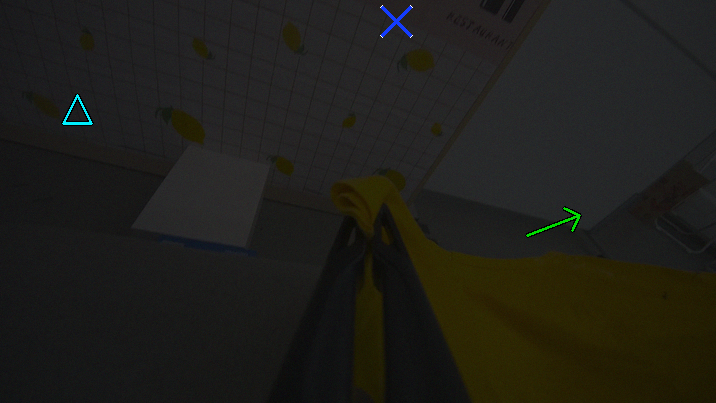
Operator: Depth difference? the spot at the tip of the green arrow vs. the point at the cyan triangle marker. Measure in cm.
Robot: Estimated 72.6 centimeters.
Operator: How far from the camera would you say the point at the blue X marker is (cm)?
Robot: The camera is 56.8 centimeters from the point at the blue X marker.
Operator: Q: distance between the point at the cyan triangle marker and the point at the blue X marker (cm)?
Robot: It comes to 79.5 centimeters.
